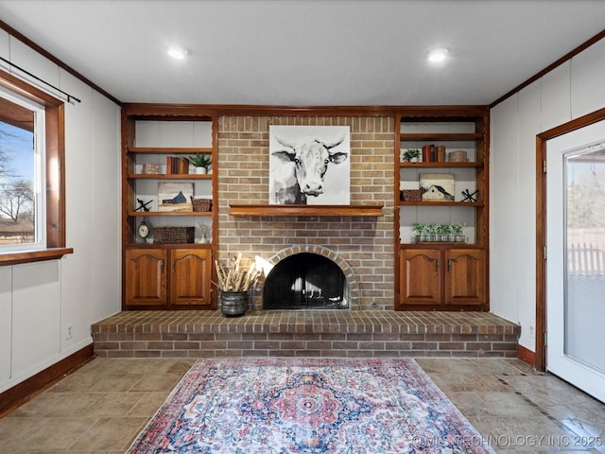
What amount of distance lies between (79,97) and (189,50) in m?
1.22

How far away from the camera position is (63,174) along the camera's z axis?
2625 millimetres

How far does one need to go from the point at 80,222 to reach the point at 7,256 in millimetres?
884

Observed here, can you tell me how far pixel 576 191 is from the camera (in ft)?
7.97

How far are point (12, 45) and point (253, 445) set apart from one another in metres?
2.91

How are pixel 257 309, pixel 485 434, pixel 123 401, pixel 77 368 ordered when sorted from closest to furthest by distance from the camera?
pixel 485 434
pixel 123 401
pixel 77 368
pixel 257 309

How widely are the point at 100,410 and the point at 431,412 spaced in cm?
213

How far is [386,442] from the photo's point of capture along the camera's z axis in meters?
1.81

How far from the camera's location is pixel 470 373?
272 cm

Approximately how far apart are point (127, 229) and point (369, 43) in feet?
9.61

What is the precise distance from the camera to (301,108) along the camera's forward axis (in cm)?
347

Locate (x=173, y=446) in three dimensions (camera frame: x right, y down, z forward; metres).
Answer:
(-0.69, 1.18, 1.77)

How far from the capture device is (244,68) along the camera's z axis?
263 cm

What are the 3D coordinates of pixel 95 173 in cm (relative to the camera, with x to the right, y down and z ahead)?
(-193, -50, 308)

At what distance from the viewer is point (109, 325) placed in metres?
2.98

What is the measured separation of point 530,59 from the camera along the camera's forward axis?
2.47 meters

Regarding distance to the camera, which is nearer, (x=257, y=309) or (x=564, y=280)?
(x=564, y=280)

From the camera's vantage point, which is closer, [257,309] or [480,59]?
[480,59]

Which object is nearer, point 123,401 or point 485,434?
point 485,434

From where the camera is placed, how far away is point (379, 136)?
11.7 feet

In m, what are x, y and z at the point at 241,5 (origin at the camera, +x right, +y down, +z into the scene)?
(-0.35, -1.27, 1.88)

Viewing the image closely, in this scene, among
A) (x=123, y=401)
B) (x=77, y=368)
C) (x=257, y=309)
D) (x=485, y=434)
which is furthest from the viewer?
(x=257, y=309)

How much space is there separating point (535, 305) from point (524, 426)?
1.17 metres
